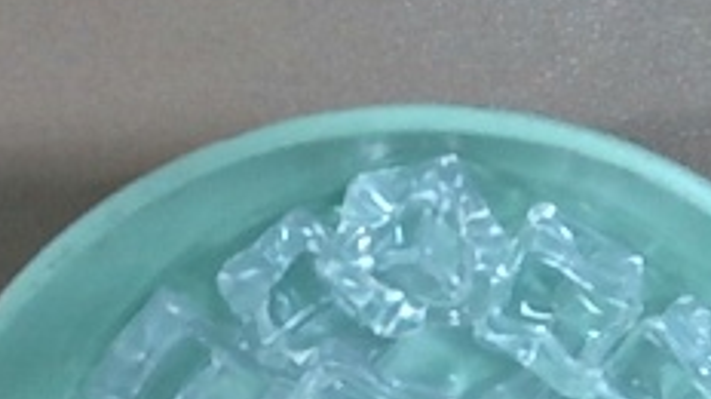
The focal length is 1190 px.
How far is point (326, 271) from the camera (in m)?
0.165
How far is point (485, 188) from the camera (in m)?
0.157
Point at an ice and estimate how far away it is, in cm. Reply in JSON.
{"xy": [562, 308], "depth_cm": 16.4}
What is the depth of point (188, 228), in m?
0.156
